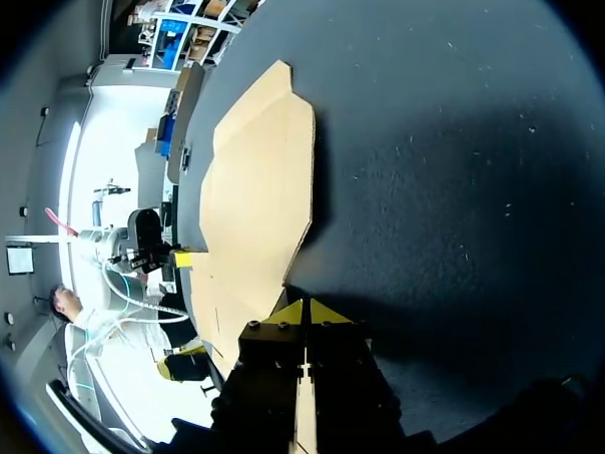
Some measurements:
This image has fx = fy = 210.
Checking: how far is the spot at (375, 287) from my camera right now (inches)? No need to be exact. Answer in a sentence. Measured from the camera, the spot at (375, 287) is 3 in away.
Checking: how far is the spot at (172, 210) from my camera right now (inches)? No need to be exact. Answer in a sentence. Measured from the camera, the spot at (172, 210) is 47 in away.
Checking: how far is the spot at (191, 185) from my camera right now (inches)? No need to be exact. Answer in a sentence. Measured from the camera, the spot at (191, 185) is 17 in away.
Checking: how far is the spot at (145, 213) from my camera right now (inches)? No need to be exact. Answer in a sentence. Measured from the camera, the spot at (145, 213) is 12 in away.
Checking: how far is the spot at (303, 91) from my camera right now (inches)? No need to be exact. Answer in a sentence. Measured from the camera, the spot at (303, 91) is 5 in away.
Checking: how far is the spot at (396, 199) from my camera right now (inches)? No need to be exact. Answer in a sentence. Measured from the camera, the spot at (396, 199) is 3 in away.
